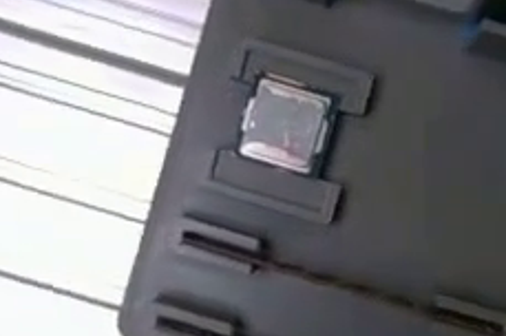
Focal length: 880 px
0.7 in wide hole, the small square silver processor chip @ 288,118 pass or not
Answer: Nope.
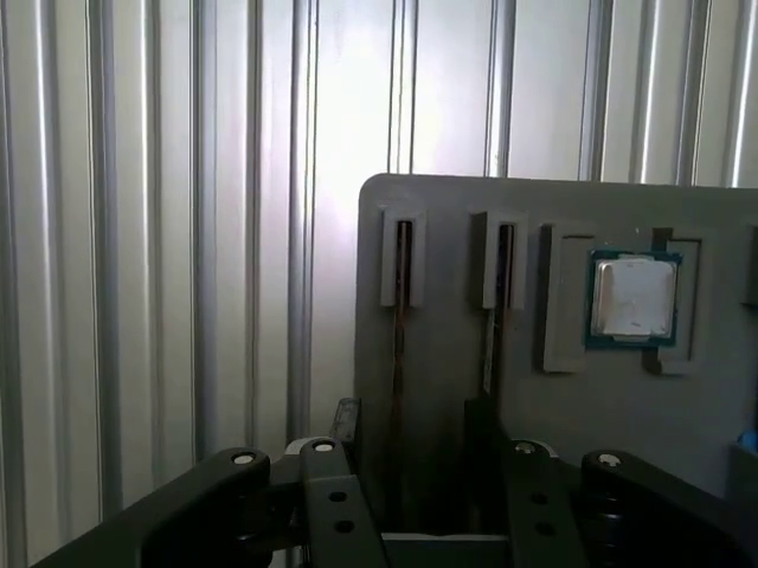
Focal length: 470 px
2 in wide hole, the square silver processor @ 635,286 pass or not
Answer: Yep.
